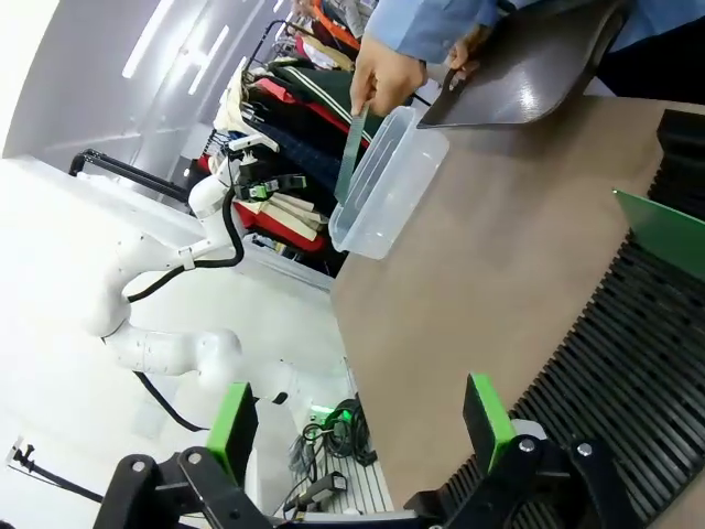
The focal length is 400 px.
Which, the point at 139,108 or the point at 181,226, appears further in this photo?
the point at 139,108

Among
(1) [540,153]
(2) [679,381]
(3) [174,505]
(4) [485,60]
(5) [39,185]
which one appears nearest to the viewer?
(3) [174,505]

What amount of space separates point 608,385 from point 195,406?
2.298 m

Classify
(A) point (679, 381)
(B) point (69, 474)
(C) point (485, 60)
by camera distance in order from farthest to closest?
1. (B) point (69, 474)
2. (C) point (485, 60)
3. (A) point (679, 381)

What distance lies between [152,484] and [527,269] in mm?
440

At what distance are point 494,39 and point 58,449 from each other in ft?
10.935

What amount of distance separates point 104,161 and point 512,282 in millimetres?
2264

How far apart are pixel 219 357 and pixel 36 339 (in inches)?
74.07

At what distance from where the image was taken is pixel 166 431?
225.6cm

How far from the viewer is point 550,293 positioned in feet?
1.273

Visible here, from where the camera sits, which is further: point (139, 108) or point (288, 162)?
point (139, 108)

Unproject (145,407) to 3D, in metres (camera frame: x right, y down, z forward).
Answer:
(-1.293, 0.834, 2.161)

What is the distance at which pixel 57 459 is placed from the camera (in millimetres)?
2070

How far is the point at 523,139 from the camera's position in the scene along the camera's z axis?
53.9 centimetres

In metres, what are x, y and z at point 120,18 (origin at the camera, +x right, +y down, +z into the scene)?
(-1.557, -1.707, 1.945)

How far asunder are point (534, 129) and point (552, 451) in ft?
1.793

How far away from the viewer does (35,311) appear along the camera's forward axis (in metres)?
1.802

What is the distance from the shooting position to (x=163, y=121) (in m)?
4.112

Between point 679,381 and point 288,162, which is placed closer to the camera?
point 679,381

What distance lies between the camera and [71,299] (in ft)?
5.981

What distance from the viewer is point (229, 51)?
492.9cm

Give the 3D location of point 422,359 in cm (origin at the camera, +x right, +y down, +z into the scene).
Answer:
(10.0, 12.5, 56.2)

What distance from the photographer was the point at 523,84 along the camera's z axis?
45.2cm
